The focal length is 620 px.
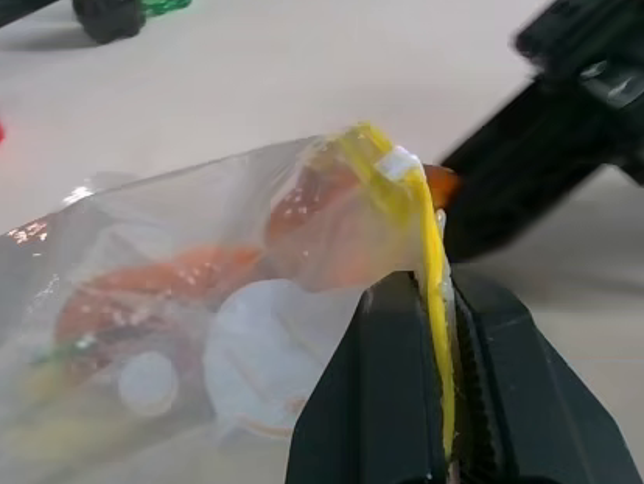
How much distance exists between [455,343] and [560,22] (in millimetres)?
127

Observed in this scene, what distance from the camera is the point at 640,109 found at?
6.16 inches

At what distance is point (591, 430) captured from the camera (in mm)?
62

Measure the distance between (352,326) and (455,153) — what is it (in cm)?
14.0

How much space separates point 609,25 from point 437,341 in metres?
0.12

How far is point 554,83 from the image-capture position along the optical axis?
169 millimetres

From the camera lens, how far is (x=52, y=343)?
0.750 ft

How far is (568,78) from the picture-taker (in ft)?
0.53

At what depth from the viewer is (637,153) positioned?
169 mm

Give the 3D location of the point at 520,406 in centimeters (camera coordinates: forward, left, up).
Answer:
(6.3, -2.1, -1.7)

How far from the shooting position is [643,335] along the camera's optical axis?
7.01 inches

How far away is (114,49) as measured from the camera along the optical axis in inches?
21.64

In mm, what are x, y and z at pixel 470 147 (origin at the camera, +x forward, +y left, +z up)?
(199, -49, 31)

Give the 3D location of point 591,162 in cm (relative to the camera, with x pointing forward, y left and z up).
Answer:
(17.6, -8.0, 2.3)

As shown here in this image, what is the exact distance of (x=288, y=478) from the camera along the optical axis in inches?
2.48
